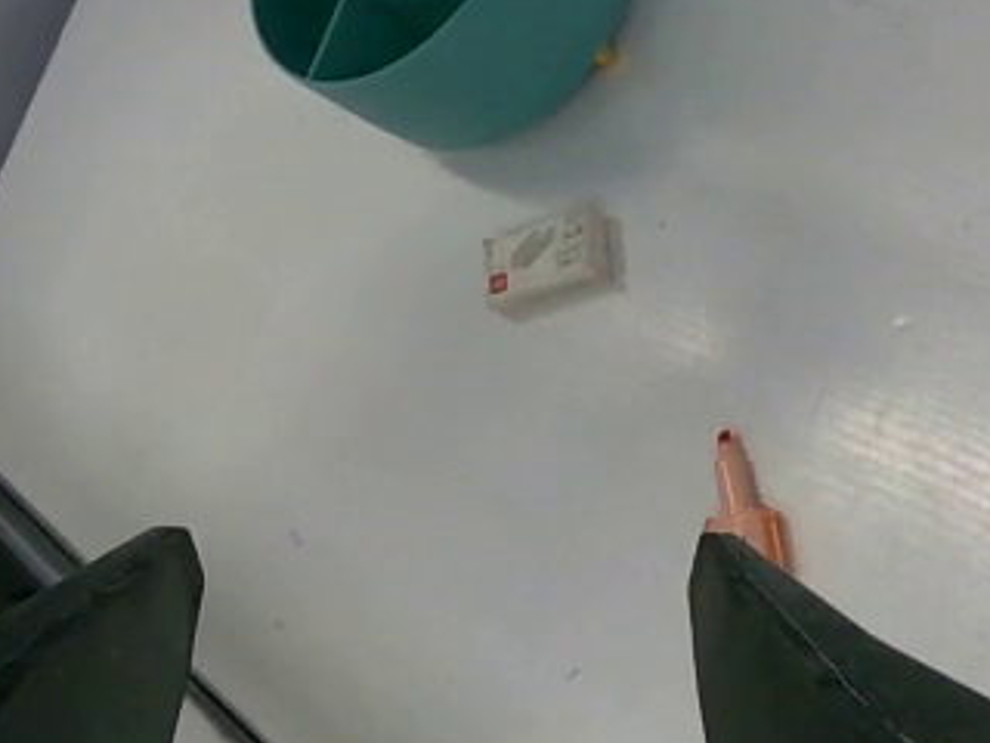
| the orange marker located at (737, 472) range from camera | 43.6 cm |
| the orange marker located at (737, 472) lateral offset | 9.5 cm right |
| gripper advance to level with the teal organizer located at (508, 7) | 32.3 cm |
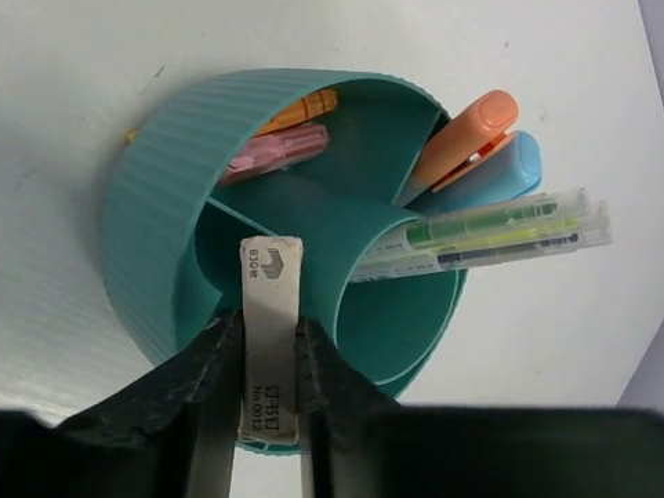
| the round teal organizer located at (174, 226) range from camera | 16.2 cm |
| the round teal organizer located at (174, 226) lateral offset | 2.9 cm left |
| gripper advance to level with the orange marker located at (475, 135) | 6.7 cm |
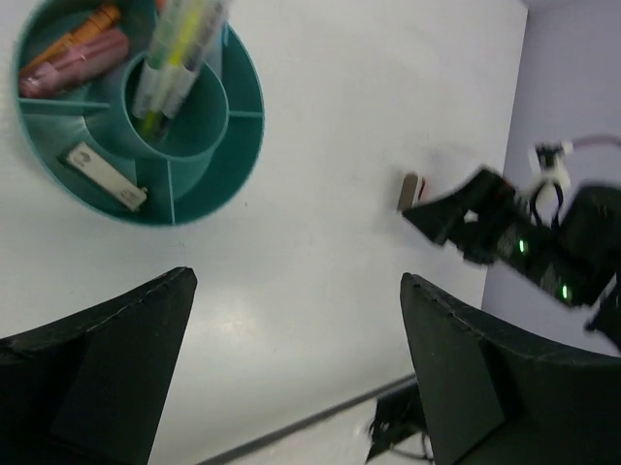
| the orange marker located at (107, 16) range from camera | 24.2 cm |
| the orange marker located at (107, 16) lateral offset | 12.6 cm left |
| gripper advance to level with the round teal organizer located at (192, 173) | 16.3 cm |
